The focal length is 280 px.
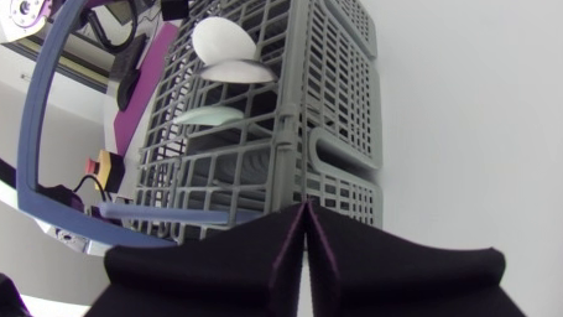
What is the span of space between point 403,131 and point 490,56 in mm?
93

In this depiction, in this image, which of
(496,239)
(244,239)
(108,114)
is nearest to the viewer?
(244,239)

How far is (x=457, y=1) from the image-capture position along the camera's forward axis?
182mm

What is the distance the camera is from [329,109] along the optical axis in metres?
0.15

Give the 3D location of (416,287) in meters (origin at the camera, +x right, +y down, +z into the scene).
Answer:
(0.021, 0.021, 0.038)

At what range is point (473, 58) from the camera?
16.7cm

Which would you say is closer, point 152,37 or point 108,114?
point 152,37

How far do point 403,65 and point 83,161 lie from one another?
248.1cm

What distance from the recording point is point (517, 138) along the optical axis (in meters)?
0.14

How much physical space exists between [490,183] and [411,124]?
0.07m

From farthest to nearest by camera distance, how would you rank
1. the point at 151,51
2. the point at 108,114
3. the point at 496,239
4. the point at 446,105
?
the point at 108,114 > the point at 151,51 > the point at 446,105 > the point at 496,239

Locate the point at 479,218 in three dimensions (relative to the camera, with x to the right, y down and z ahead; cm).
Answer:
(12.5, 4.2, 14.5)

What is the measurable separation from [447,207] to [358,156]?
0.07 meters

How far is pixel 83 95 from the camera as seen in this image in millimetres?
2211

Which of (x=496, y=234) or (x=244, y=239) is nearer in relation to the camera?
(x=244, y=239)

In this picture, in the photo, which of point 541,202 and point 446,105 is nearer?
point 541,202

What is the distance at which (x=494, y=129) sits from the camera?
5.90 inches

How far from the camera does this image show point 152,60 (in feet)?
2.15

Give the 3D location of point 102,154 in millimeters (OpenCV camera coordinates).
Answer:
(-421, -1, 564)

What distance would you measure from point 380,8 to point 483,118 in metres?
0.15

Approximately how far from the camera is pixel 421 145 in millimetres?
185

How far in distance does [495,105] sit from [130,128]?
70.1 cm

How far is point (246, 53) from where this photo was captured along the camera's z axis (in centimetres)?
13.6
